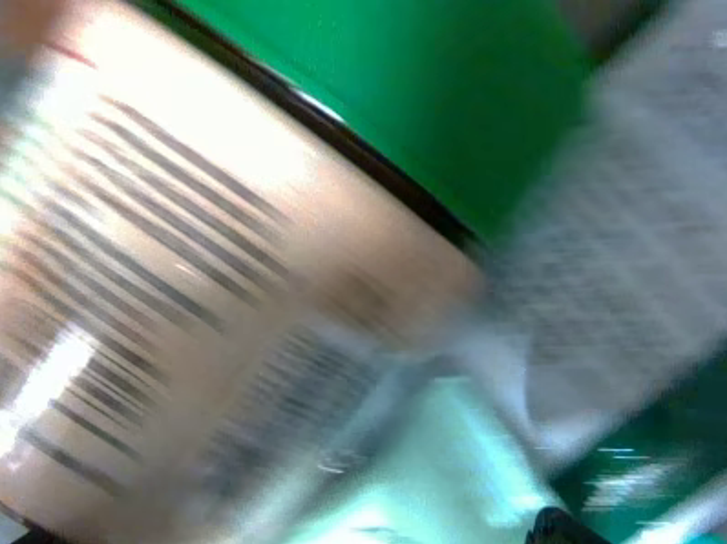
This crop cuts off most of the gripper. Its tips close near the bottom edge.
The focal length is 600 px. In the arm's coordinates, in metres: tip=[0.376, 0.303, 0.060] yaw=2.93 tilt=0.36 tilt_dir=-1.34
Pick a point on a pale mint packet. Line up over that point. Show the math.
Pale mint packet: pixel (444, 493)
Where the gripper would land: (326, 509)
Gap right in the image: about 0.021 m
Gap up in the image: about 0.003 m
Image right, in the arm's axes = (cos(yaw), sin(yaw)) = (cos(2.93), sin(2.93)) = (-0.978, 0.210)
Image up, in the arm's axes = (-sin(yaw), cos(yaw)) = (-0.210, -0.978)
Move = gap right * image right + gap up * image up = 0.021 * (-0.978, 0.210) + 0.003 * (-0.210, -0.978) = (-0.021, 0.001) m
Goal = tip + move = (0.376, 0.303) + (-0.021, 0.001) = (0.355, 0.304) m
Distance to move = sqrt((-0.021)^2 + 0.001^2) = 0.021 m
Lined up before the move (within 0.02 m)? 0.021 >= 0.02, so no
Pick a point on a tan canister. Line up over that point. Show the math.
Tan canister: pixel (154, 313)
Where the gripper would land: (326, 509)
Gap right in the image: about -0.016 m
Gap up in the image: about 0.037 m
Image right, in the arm's axes = (cos(yaw), sin(yaw)) = (cos(2.93), sin(2.93)) = (-0.978, 0.210)
Image up, in the arm's axes = (-sin(yaw), cos(yaw)) = (-0.210, -0.978)
Move = gap right * image right + gap up * image up = -0.016 * (-0.978, 0.210) + 0.037 * (-0.210, -0.978) = (0.008, -0.040) m
Goal = tip + move = (0.376, 0.303) + (0.008, -0.040) = (0.384, 0.263) m
Distance to move = sqrt(0.008^2 + (-0.040)^2) = 0.041 m
Lined up before the move (within 0.02 m)? 0.041 >= 0.02, so no
